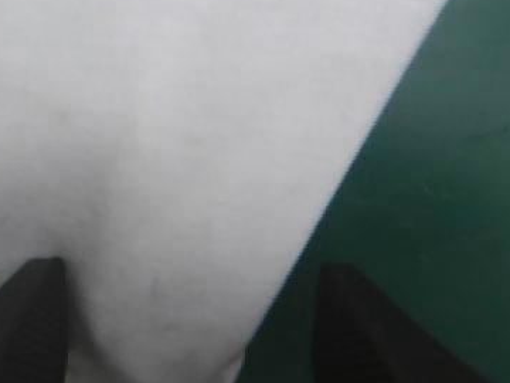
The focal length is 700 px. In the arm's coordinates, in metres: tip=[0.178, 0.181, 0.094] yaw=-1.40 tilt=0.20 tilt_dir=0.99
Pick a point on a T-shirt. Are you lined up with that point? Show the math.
T-shirt: pixel (114, 47)
Where the gripper would land: (189, 311)
Error right in the image ≈ -0.015 m
Error up in the image ≈ 0.045 m
Image right, in the arm's axes = (cos(yaw), sin(yaw)) = (cos(-1.40), sin(-1.40)) = (0.170, -0.985)
Image up, in the arm's axes = (-sin(yaw), cos(yaw)) = (0.985, 0.170)
Move = error right * image right + error up * image up = -0.015 * (0.170, -0.985) + 0.045 * (0.985, 0.170) = (0.042, 0.022) m
Target = tip + move = (0.178, 0.181) + (0.042, 0.022) = (0.220, 0.203) m
Length of the move = sqrt(0.042^2 + 0.022^2) = 0.047 m
Lined up (within 0.02 m)? 0.047 >= 0.02, so no
